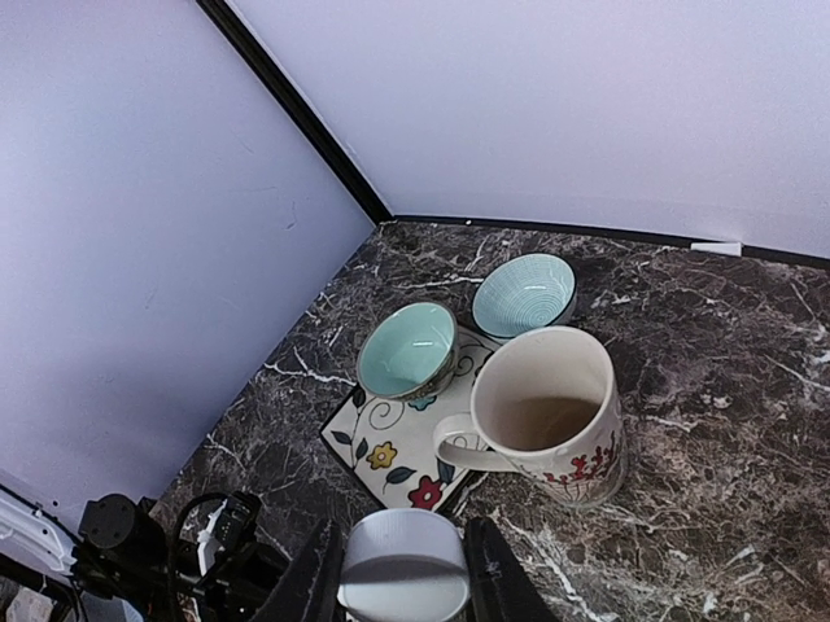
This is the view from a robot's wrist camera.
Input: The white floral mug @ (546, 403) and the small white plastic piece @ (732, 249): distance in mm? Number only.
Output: 293
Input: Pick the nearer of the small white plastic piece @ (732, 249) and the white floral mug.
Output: white floral mug
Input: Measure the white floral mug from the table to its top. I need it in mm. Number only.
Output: 138
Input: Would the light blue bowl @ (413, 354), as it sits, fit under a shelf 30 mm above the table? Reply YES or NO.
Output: NO
